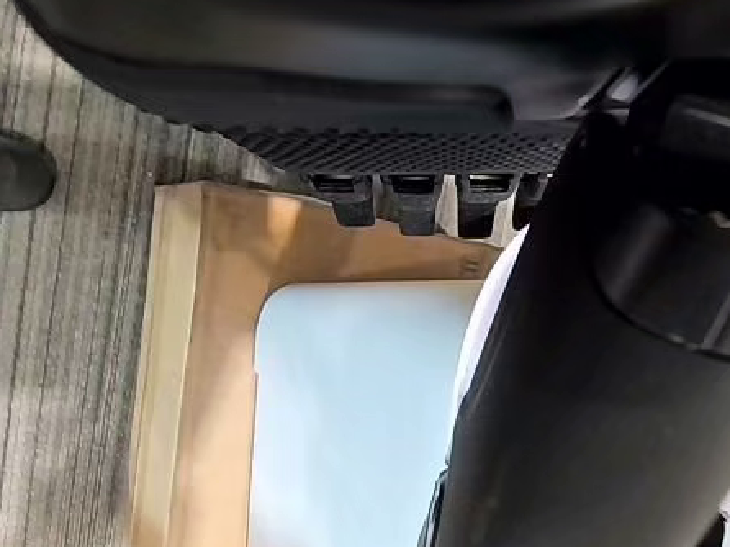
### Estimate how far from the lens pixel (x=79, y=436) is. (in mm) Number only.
545

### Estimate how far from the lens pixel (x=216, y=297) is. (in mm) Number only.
449

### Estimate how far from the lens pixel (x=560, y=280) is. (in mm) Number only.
68

